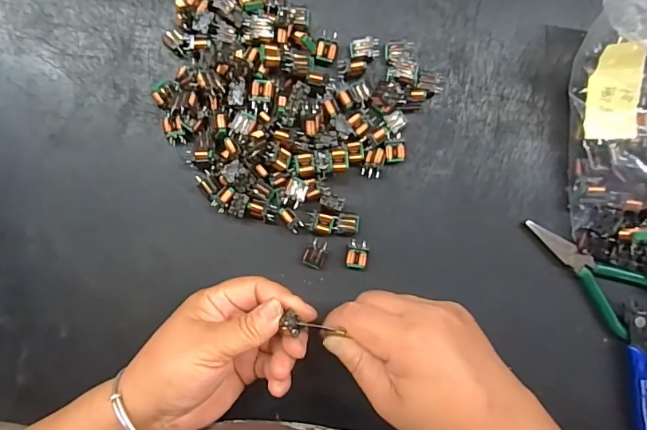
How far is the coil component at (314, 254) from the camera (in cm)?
32.6
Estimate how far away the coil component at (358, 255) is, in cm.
32.6
